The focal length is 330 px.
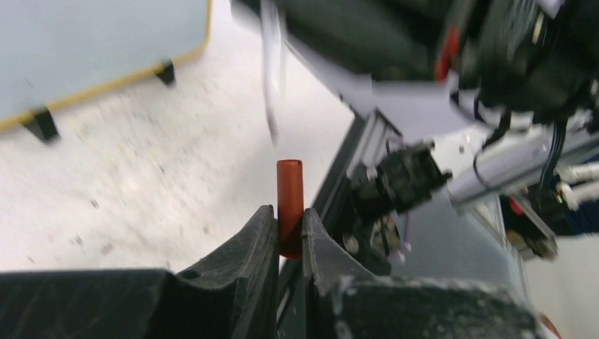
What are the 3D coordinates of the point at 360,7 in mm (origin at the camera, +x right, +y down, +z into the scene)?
(24, -64, 130)

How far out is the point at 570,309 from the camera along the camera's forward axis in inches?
77.75

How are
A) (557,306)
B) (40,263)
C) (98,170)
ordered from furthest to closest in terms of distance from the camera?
(557,306)
(98,170)
(40,263)

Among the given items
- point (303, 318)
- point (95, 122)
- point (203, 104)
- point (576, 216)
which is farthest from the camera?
point (576, 216)

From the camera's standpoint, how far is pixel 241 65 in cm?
54.1

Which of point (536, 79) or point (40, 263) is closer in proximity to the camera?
point (536, 79)

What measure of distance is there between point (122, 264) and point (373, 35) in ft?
0.919

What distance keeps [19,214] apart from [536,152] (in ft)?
2.484

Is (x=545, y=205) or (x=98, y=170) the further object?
(x=545, y=205)

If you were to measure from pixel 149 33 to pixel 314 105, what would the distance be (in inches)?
12.68

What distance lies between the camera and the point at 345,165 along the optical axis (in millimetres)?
577

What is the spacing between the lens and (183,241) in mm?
331

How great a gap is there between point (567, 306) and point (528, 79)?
255.5cm

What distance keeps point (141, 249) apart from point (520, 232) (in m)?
1.554

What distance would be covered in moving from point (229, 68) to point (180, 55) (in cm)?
10.3

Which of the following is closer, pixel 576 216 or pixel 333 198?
pixel 333 198

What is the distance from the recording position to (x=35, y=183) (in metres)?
0.278

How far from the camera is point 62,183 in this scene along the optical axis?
0.290 meters

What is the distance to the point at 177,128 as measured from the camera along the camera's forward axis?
39.8 centimetres

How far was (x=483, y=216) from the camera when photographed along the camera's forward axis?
0.850 metres

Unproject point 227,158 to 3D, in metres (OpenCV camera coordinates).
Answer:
(-0.093, -0.013, 0.423)

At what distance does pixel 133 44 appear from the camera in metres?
0.347

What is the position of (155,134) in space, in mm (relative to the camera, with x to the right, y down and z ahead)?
(-166, -40, 375)
